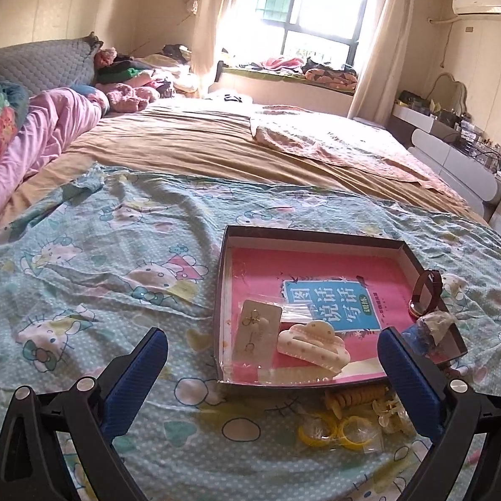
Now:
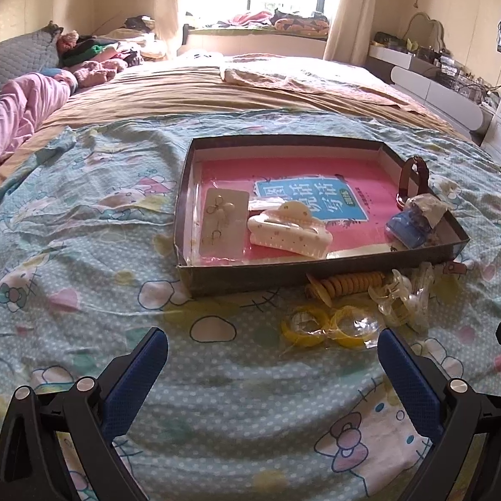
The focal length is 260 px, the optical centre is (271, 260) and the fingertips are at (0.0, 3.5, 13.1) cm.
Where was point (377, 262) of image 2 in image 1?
[383, 381]
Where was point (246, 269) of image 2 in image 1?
[275, 388]
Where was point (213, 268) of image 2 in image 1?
[249, 386]
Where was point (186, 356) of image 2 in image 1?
[219, 450]
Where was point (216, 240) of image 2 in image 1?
[248, 352]
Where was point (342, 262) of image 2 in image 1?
[354, 383]
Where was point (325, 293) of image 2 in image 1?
[337, 405]
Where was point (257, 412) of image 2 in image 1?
[274, 496]
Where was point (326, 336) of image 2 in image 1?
[334, 442]
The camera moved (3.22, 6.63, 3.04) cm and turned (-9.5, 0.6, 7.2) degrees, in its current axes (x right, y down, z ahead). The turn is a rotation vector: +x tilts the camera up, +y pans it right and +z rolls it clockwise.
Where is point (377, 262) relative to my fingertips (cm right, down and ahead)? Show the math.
Match in image 1: (383, 381)
Lens distortion: too large to triangulate
Depth by eye ≈ 21.1 cm
Right of the camera ≈ 9.1 cm
Down from the camera ≈ 0.2 cm
From the fingertips = (right, down, depth) - fingertips = (9.1, 0.2, 21.1) - (0.0, 3.5, 13.1) = (9.1, -3.3, 8.0) cm
Between the fingers? no
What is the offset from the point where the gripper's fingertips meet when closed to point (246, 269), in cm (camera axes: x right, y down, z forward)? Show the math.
Match in image 1: (275, 388)
Lens distortion: too large to triangulate
Depth by eye ≈ 18.7 cm
Right of the camera = (x - centre x) × depth / focal length = (246 - 271) × 18.7 / 260 = -1.8 cm
Down from the camera = (y - centre y) × depth / focal length = (269 - 260) × 18.7 / 260 = 0.6 cm
From the fingertips = (right, down, depth) - fingertips = (-1.8, 0.6, 18.7) - (0.0, 3.5, 13.1) = (-1.8, -2.9, 5.6) cm
Between the fingers? no
